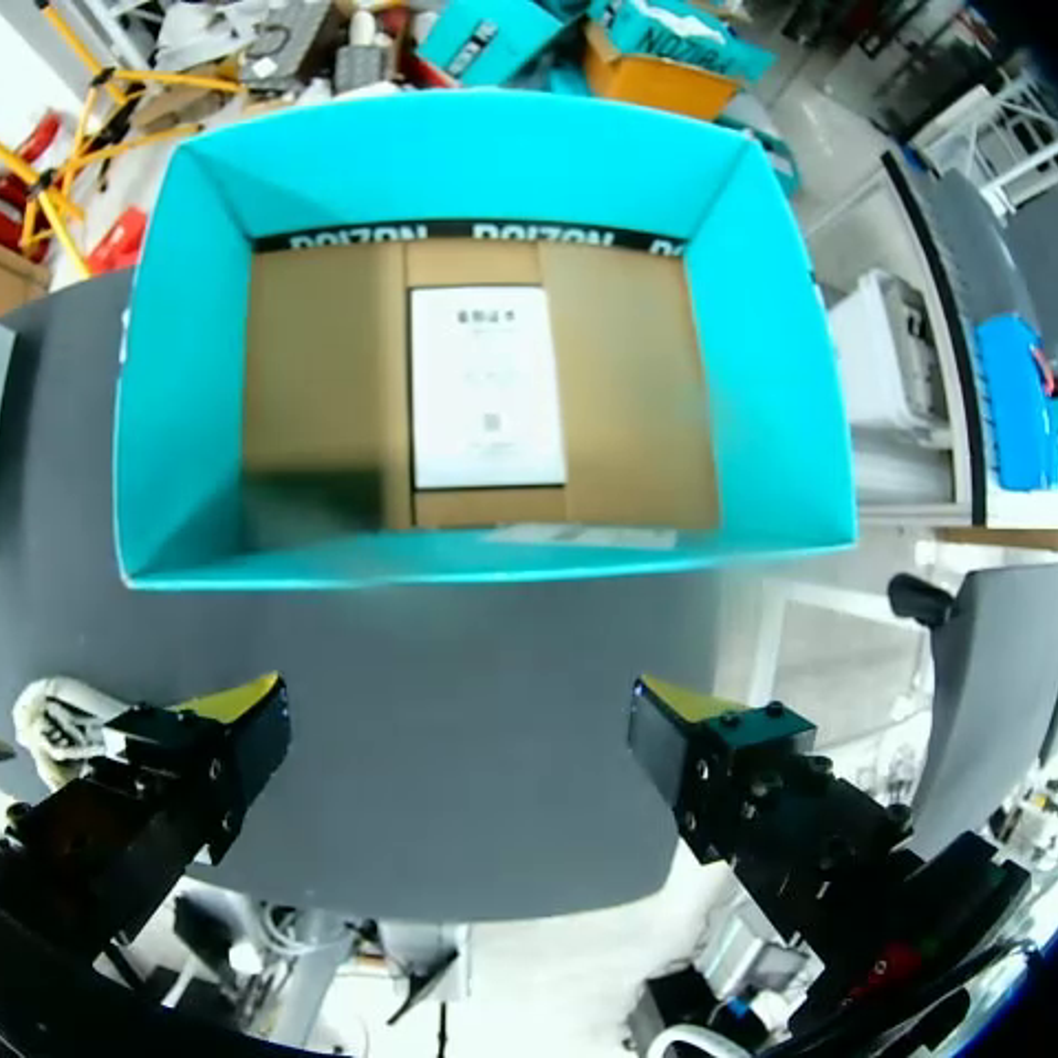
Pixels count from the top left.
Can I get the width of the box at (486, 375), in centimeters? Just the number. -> 10.9
